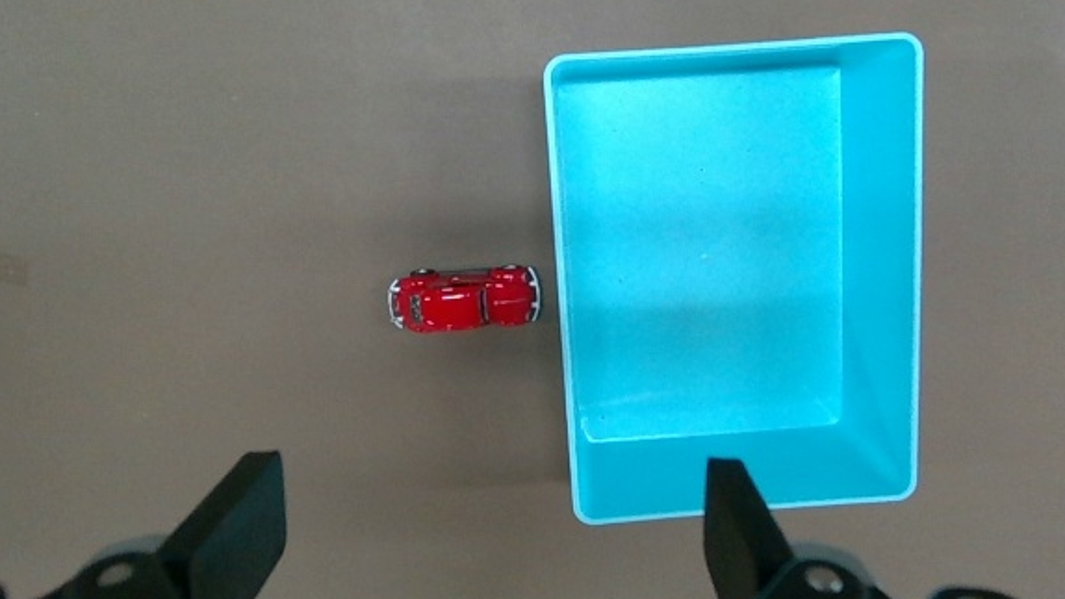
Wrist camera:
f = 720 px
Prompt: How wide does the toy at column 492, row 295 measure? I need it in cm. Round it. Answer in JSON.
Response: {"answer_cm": 4}

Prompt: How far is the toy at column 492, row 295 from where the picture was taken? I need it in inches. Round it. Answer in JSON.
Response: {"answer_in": 21}

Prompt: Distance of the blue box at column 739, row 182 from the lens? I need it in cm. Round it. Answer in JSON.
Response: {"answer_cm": 56}

